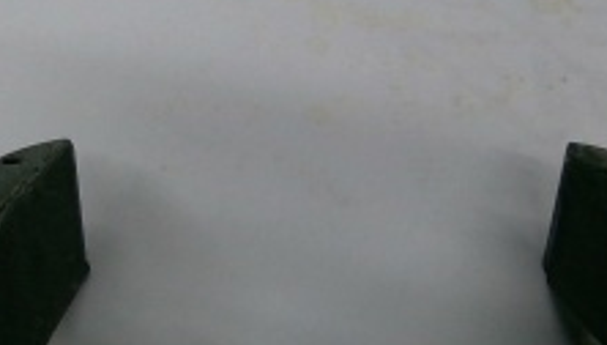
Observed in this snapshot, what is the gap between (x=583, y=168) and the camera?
8.8 centimetres

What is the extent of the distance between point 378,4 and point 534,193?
0.173 feet

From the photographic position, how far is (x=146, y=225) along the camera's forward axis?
0.354ft

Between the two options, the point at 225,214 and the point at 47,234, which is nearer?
the point at 47,234

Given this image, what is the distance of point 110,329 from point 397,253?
2.06 inches

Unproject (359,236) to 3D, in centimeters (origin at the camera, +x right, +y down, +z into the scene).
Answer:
(1.0, 1.2, 11.0)

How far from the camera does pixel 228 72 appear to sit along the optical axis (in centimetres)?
12.3

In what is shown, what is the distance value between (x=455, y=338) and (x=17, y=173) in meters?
0.075

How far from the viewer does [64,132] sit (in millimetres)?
115

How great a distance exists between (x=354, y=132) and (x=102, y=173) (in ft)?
0.163

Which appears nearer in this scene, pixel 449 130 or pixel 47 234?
pixel 47 234

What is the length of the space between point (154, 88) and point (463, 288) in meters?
0.071

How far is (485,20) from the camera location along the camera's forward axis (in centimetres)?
13.4

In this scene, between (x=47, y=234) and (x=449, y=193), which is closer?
(x=47, y=234)

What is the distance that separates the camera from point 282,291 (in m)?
0.105

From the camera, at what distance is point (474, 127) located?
0.121m

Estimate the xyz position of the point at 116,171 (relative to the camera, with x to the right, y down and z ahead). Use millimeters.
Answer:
(-36, 0, 112)

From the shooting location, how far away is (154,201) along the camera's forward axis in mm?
110

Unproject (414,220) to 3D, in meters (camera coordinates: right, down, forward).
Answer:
(0.020, 0.009, 0.112)

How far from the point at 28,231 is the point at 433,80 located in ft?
0.283

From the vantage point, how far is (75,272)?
0.300ft
